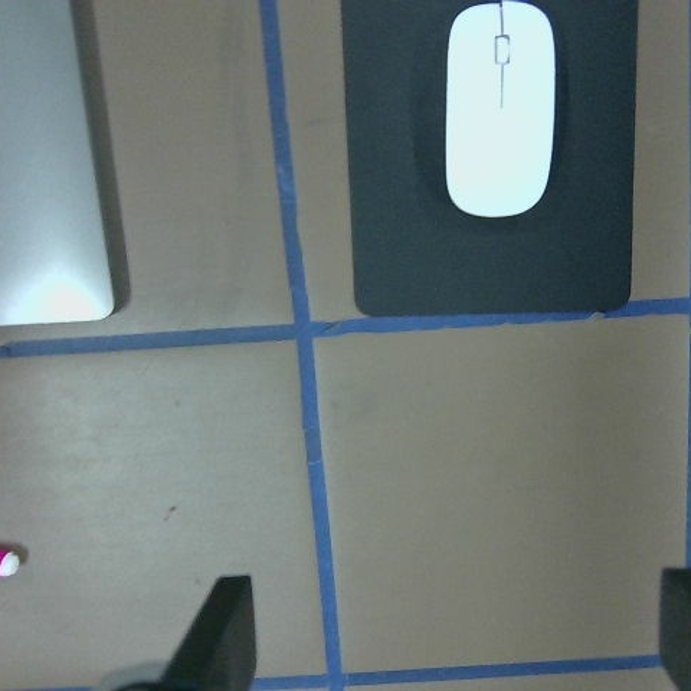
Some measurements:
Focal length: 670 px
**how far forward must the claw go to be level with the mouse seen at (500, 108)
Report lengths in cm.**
The mouse seen at (500, 108): 22.6 centimeters.

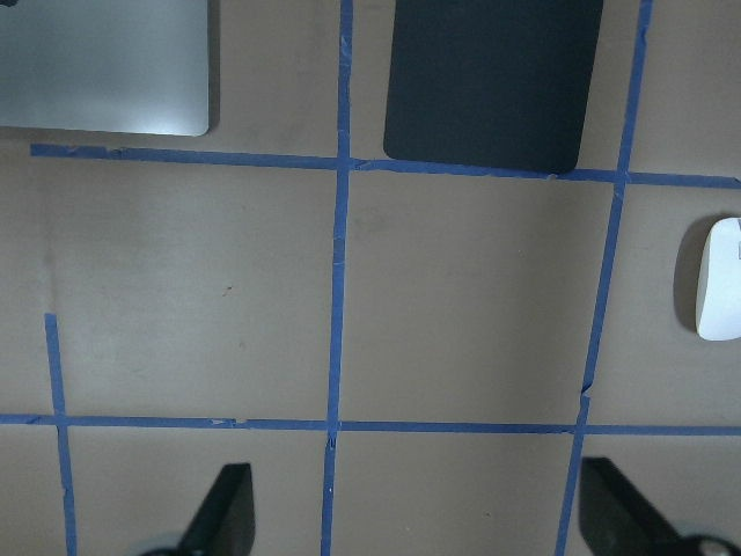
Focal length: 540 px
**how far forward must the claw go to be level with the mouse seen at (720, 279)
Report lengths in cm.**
The mouse seen at (720, 279): 31.2 centimeters.

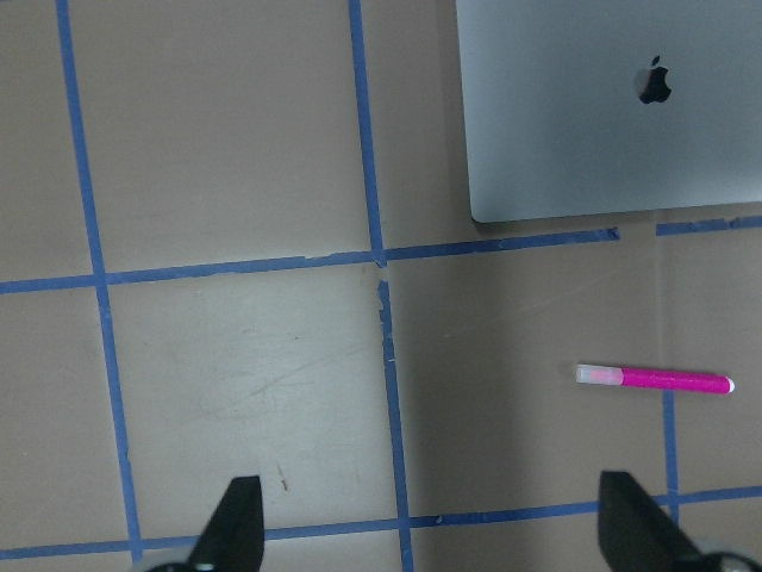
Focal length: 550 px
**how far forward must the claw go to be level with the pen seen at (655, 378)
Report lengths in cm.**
The pen seen at (655, 378): 31.4 centimeters.

